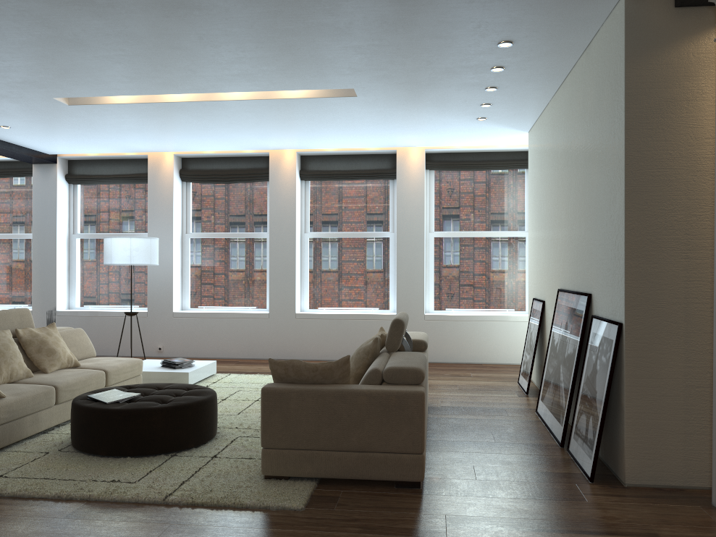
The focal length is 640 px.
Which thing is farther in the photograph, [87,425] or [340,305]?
[340,305]

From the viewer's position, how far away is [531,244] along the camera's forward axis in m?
7.61

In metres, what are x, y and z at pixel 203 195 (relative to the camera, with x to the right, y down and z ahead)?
(-2.35, -1.11, 9.78)

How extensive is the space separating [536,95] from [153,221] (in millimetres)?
5840

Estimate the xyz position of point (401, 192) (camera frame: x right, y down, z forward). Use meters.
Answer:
(0.61, -1.08, 9.05)

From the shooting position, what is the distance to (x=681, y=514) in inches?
136

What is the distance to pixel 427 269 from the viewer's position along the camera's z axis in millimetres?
9336

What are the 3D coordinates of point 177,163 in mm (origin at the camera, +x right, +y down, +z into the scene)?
(-2701, -1572, 9573)

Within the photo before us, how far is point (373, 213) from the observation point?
373 inches

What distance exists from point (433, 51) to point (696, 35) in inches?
72.3

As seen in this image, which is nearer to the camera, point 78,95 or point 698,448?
point 698,448

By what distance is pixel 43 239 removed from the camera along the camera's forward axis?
31.8ft

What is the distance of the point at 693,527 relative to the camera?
3.28 metres

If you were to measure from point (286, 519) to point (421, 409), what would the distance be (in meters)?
1.00

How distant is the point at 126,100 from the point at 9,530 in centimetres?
453

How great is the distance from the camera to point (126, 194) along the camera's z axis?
32.6 ft

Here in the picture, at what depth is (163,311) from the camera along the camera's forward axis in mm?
9460

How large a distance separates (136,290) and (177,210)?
142 centimetres

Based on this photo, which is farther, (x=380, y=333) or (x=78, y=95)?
(x=78, y=95)

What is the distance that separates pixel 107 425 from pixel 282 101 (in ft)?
11.7

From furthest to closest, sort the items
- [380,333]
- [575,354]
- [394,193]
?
[394,193]
[380,333]
[575,354]

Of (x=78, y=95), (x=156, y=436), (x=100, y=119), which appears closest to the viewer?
(x=156, y=436)

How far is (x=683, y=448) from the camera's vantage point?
12.7 ft
